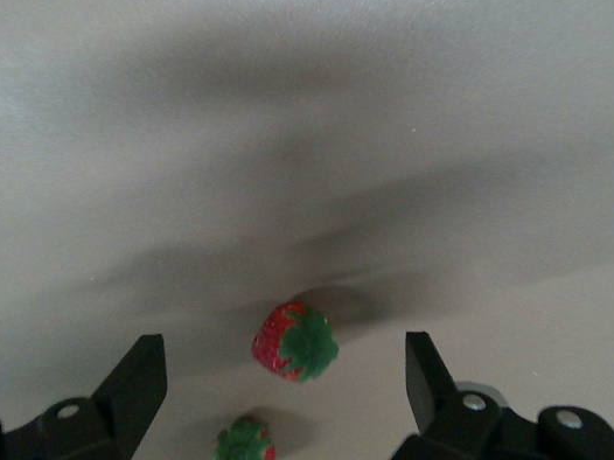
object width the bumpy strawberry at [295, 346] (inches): 1.3
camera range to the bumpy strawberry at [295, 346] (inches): 7.3
